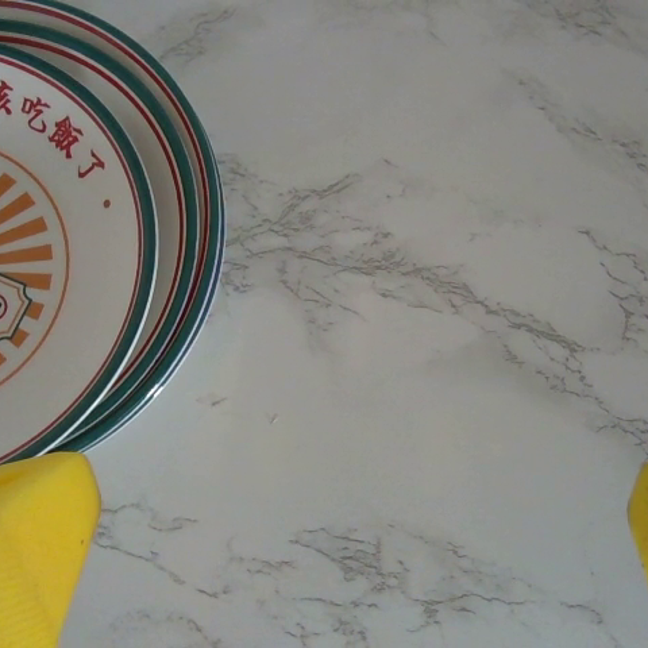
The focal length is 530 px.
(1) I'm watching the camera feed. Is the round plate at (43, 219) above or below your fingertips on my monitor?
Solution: above
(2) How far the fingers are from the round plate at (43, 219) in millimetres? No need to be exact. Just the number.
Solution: 187
